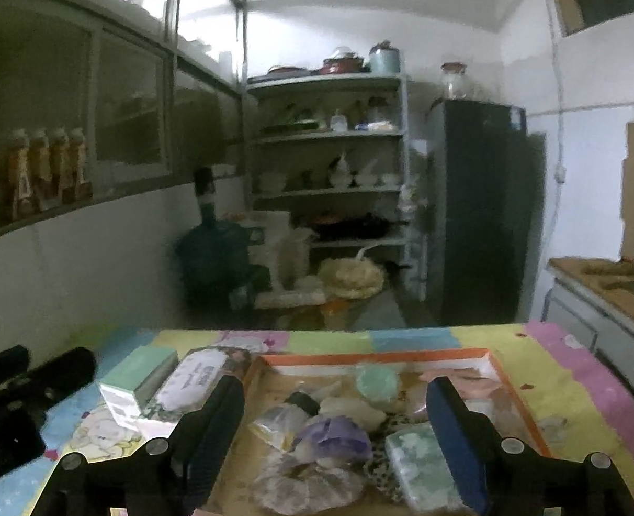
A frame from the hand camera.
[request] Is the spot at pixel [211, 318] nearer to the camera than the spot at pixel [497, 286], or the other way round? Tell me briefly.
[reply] Closer: the spot at pixel [211, 318]
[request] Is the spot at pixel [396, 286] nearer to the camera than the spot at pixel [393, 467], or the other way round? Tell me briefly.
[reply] Closer: the spot at pixel [393, 467]
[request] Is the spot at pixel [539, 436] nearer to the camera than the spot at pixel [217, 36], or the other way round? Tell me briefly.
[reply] Closer: the spot at pixel [539, 436]
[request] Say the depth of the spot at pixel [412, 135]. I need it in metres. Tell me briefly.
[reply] Close to 2.18 m.
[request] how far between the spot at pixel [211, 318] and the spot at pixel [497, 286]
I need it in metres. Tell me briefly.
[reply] 1.77 m or so.
